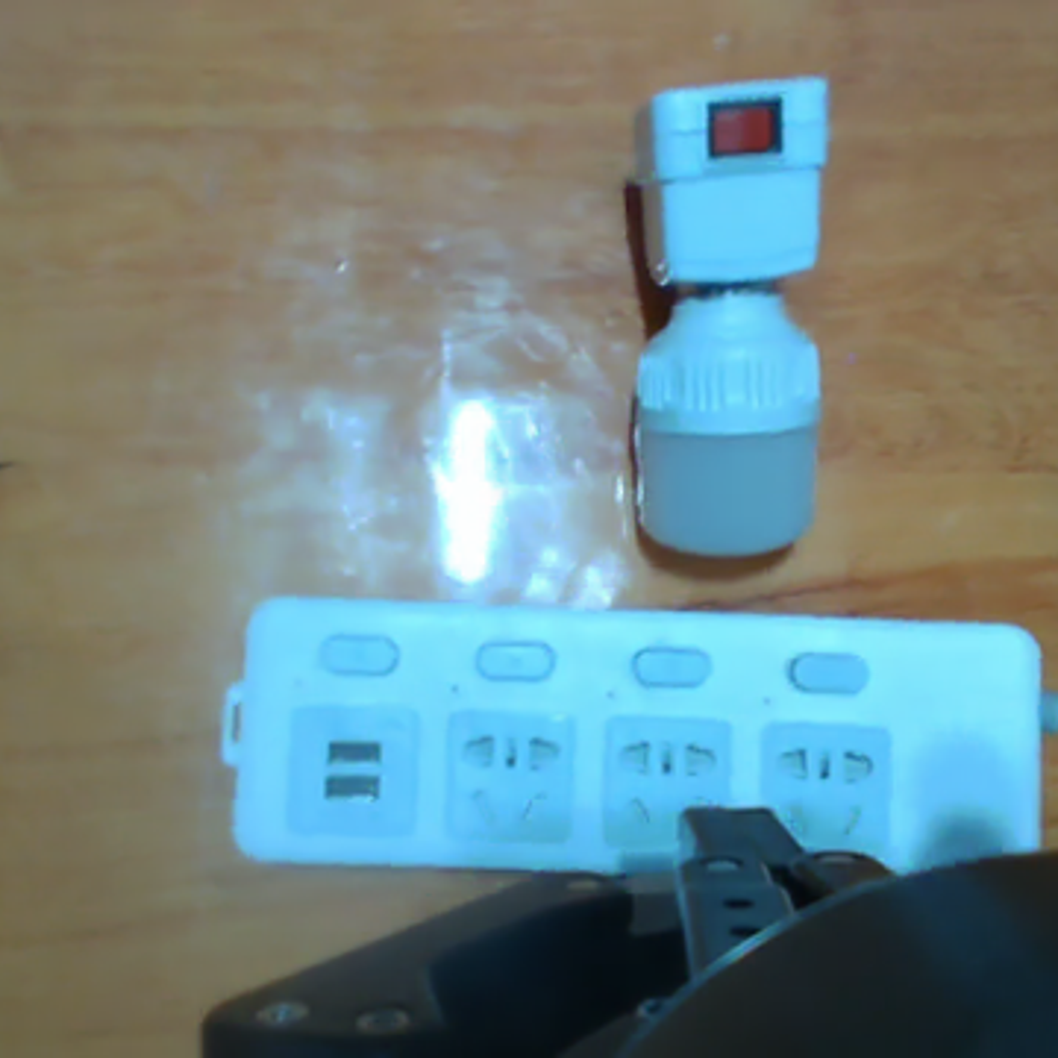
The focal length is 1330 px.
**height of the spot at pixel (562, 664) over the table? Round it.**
It's 3 centimetres up.

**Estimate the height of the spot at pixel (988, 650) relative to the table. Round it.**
Its height is 3 centimetres.

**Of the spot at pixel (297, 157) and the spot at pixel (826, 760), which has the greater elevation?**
It's the spot at pixel (826, 760).

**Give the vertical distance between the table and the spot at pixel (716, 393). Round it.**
It's 5 centimetres up.

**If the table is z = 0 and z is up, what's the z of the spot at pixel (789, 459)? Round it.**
Its height is 5 centimetres.

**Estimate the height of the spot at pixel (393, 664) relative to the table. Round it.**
Its height is 3 centimetres.

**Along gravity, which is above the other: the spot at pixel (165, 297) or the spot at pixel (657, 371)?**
The spot at pixel (657, 371) is higher.

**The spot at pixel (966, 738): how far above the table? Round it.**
Its height is 3 centimetres.

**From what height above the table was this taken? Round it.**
It's 39 centimetres up.

